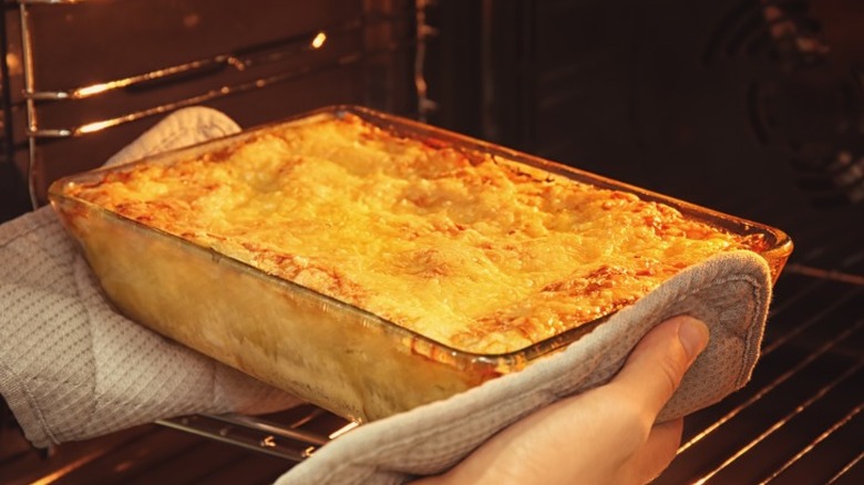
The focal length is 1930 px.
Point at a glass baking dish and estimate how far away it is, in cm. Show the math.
Pixel: (309, 317)
Edge pixels: (104, 289), (774, 278)
Span in the image = sqrt((774 - 104)^2 + (289 - 278)^2) = 670 px
Physical span: about 33.0 cm
Depth = focal length * physical span / span in the image = 1930 * 33.0 / 670 = 95.1 cm
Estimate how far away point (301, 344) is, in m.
0.932
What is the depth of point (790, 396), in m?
1.162
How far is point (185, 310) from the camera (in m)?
0.994
